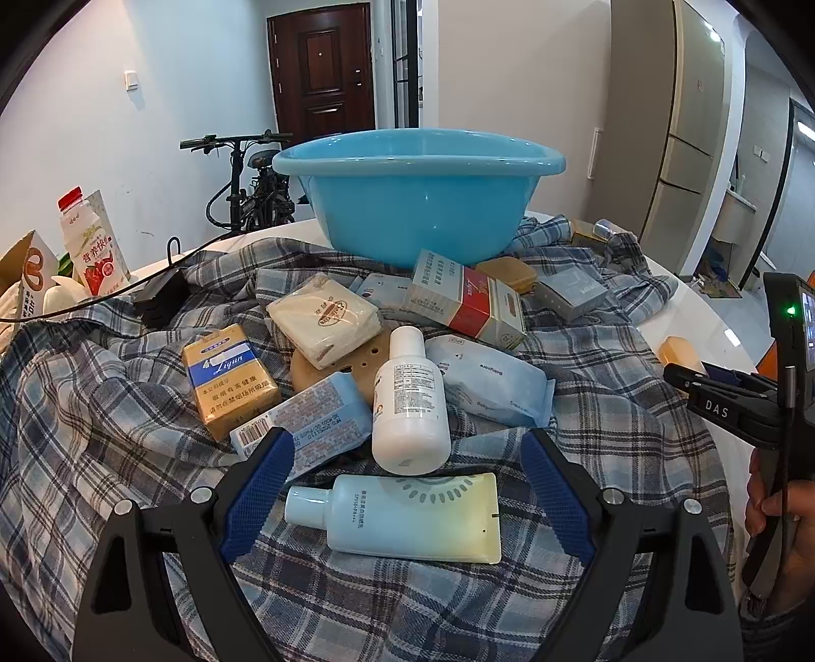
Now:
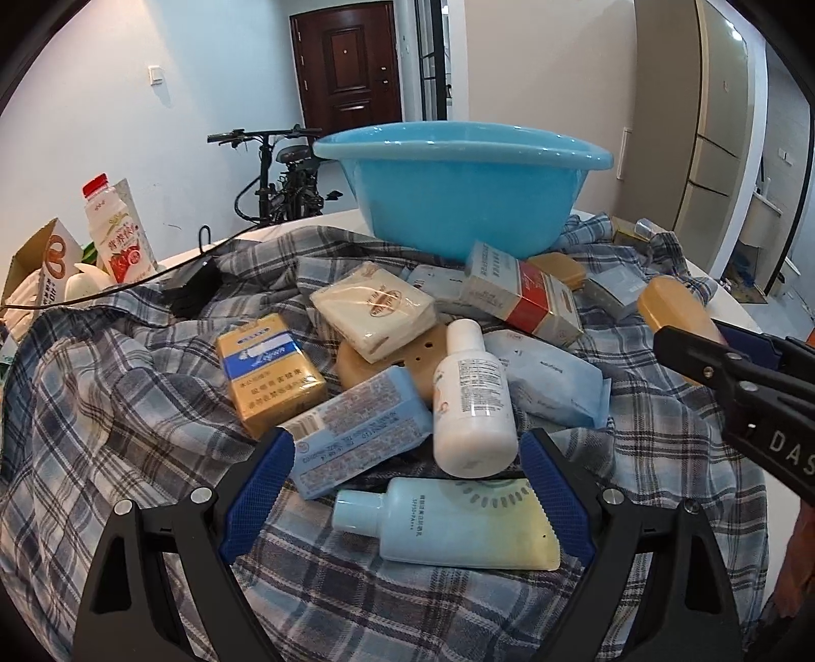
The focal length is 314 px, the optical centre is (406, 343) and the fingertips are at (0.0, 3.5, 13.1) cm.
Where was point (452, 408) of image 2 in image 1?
[386, 411]
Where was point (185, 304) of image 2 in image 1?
[155, 315]
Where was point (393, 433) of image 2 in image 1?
[336, 434]
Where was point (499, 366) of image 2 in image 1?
[434, 371]
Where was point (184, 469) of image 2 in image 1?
[157, 471]
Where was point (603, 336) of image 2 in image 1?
[552, 337]
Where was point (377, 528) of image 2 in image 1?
[323, 521]
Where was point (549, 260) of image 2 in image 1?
[498, 265]
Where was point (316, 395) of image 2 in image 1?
[270, 400]
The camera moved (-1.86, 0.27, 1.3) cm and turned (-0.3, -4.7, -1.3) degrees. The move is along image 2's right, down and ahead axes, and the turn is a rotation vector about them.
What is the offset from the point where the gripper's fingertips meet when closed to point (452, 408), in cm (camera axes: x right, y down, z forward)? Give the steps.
Same point in image 1: (386, 411)
Lens distortion: small
With the camera's turn undone = (386, 411) rotated by (0.3, 4.7, 1.3) degrees = (410, 409)
Disparity in x = 410 - 452 = -42 px
Pixels from centre = 410 - 406 = 4 px
Depth = (focal length * move right - pixels from centre * move ahead) / disparity = (314 * (-1.86) - 4 * 1.3) / (-42) = (-584.04 - 5.2) / (-42) = -589.24 / (-42) = 14.0 cm
Right of the camera = (x - centre x) * depth / focal length = (452 - 406) * 14.0 / 314 = 2.1 cm
Down from the camera = (y - centre y) * depth / focal length = (408 - 343) * 14.0 / 314 = 2.9 cm
From the fingertips = (right, down, depth) - fingertips = (2.1, 2.9, 14.0) - (0.0, 3.5, 13.1) = (2.1, -0.6, 0.9) cm
Would the fingertips close on that exact spot? maybe
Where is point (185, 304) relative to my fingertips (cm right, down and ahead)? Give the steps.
Same point in image 1: (155, 315)
Lens distortion: too large to triangulate
Depth ~ 25.6 cm
Right of the camera ~ -22.3 cm
Down from the camera ~ -3.9 cm
From the fingertips = (right, down, depth) - fingertips = (-22.3, -3.9, 25.6) - (0.0, 3.5, 13.1) = (-22.3, -7.4, 12.5) cm
Would the fingertips close on that exact spot? no
